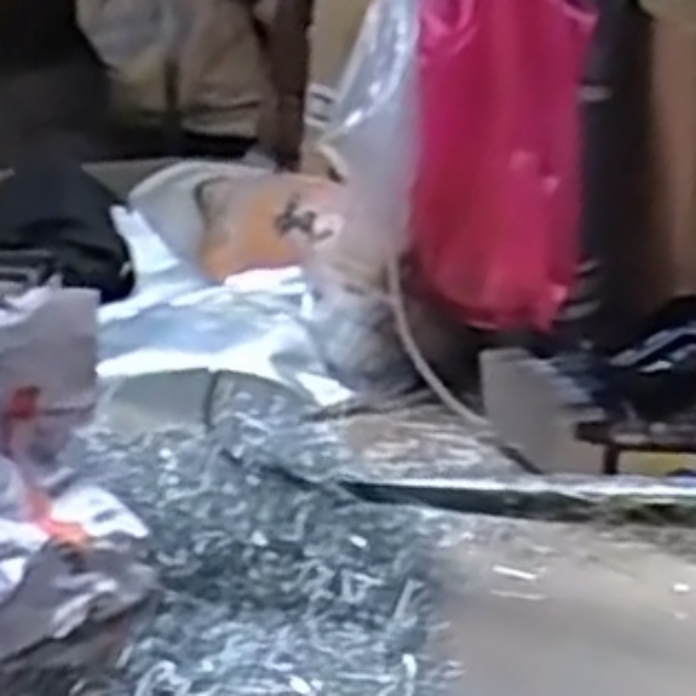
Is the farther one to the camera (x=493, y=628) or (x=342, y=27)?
(x=342, y=27)

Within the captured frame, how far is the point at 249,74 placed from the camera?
287.1 centimetres

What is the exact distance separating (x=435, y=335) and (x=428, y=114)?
6.68 inches

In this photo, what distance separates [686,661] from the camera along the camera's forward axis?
68.5cm

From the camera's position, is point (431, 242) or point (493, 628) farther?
point (431, 242)

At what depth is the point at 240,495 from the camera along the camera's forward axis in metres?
0.719

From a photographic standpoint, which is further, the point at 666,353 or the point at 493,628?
the point at 666,353

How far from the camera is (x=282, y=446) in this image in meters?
0.725

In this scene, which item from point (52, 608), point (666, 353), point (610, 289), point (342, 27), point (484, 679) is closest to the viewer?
point (52, 608)

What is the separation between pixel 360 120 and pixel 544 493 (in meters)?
0.293

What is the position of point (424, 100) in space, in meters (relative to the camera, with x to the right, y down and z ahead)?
(0.047, -0.152, 0.860)

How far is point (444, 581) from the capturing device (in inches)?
29.61

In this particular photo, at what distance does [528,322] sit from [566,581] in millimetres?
198

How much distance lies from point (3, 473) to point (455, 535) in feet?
0.939

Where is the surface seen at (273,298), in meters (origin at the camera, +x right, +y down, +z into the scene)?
(-0.055, -0.036, 1.015)

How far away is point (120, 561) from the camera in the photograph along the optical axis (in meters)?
0.603

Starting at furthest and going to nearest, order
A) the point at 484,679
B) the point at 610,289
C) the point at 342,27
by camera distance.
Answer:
the point at 342,27, the point at 610,289, the point at 484,679

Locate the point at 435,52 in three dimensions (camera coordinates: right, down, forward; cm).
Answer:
(5.3, -17.7, 84.3)

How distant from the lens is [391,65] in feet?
2.835

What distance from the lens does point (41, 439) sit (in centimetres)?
64.3

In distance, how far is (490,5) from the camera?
848 millimetres

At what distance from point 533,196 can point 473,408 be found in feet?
0.500

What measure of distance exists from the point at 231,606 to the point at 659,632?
0.738ft
